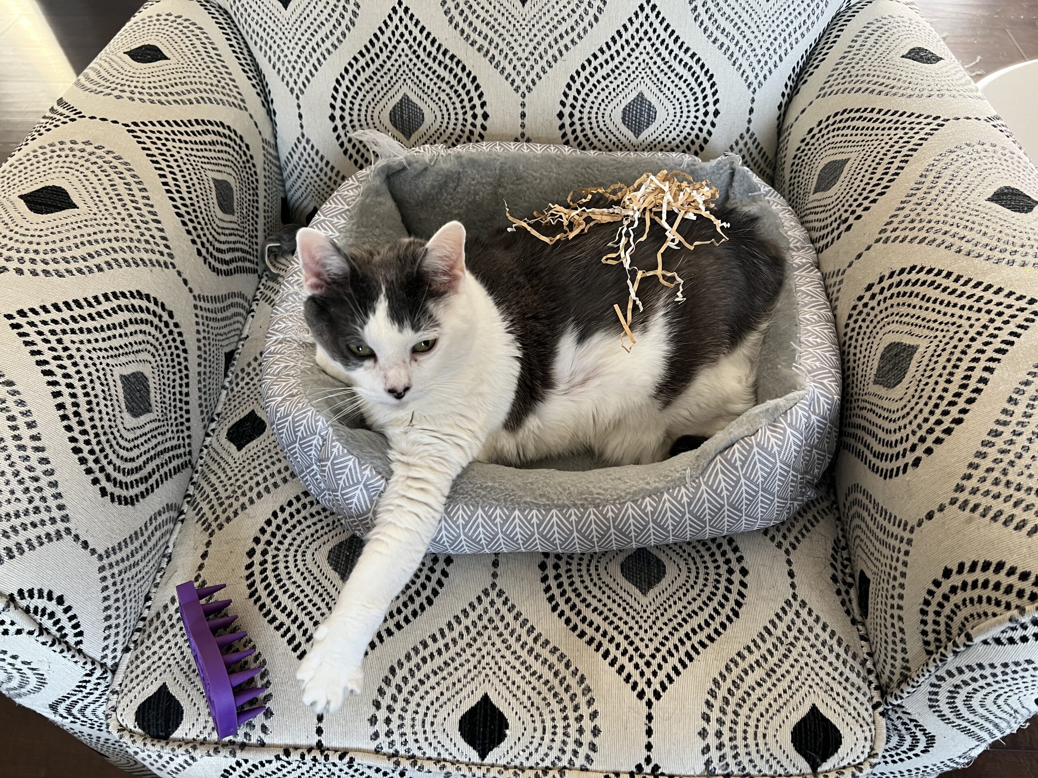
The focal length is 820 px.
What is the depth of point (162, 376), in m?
0.683
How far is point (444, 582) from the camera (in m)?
0.661
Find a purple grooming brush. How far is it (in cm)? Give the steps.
Pixel: (218, 658)
Edge pixels: (189, 581), (236, 730)
Size in pixels = √((236 − 189)² + (730 − 581)²) = 156 px
Actual size ≈ 11.3 cm
Distance = focal length × actual size ÷ size in pixels = 820 × 11.3 ÷ 156 = 59.4 cm
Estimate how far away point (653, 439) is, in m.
0.763
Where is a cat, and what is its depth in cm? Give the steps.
Pixel: (516, 373)
Edge pixels: (296, 676), (765, 241)
Size in pixels = √((765 − 296)² + (676 − 241)²) = 640 px
Actual size ≈ 55.3 cm
Distance = focal length × actual size ÷ size in pixels = 820 × 55.3 ÷ 640 = 70.9 cm
